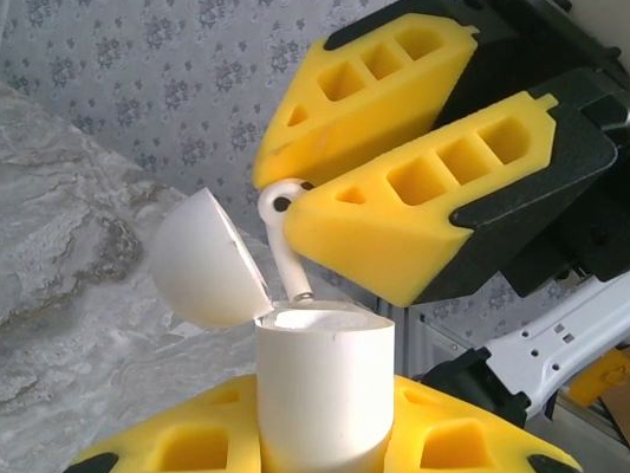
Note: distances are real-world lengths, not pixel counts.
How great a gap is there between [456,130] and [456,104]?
0.033 metres

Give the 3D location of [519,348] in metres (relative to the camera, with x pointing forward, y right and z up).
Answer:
(0.388, 0.171, -0.094)

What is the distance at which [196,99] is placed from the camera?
679 millimetres

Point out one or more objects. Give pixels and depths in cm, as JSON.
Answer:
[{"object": "charging case", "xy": [325, 386], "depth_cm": 6.2}, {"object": "hinged lid", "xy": [207, 261], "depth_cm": 6.2}]

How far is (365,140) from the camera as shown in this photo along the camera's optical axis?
0.405 feet

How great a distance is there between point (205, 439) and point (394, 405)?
30 mm

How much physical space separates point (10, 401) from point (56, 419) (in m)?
0.033

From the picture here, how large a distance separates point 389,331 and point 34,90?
0.828 m

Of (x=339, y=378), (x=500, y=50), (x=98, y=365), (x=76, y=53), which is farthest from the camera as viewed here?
(x=76, y=53)

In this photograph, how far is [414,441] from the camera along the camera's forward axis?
65 mm

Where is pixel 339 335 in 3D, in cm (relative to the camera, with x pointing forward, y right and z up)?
(6.3, 0.3, -1.3)

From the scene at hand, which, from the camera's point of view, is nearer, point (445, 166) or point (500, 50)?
point (445, 166)

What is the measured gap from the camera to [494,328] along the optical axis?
73.5 centimetres

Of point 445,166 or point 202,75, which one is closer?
point 445,166

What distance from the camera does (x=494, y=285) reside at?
0.708 m

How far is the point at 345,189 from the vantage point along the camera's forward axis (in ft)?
0.336

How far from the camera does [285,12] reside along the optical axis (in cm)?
61.0

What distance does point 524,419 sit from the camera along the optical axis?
1.191ft
